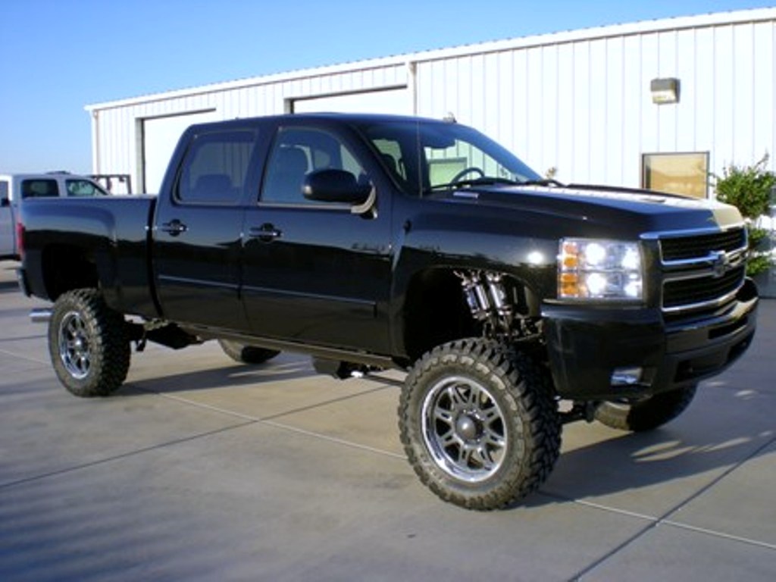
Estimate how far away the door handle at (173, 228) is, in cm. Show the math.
Endpoints: (159, 227), (187, 227)
Actual size ≈ 18.9 cm
Size in pixels = 187 - 159 = 28 px
Focal length ≈ 850 px
Depth = focal length × actual size / size in pixels = 850 × 18.9 / 28 = 573.7 cm
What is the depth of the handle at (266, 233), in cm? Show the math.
Endpoints: (250, 238), (279, 229)
Actual size ≈ 19.2 cm
Size in pixels = √((279 - 250)² + (238 - 229)²) = 30 px
Depth = focal length × actual size / size in pixels = 850 × 19.2 / 30 = 544.0 cm
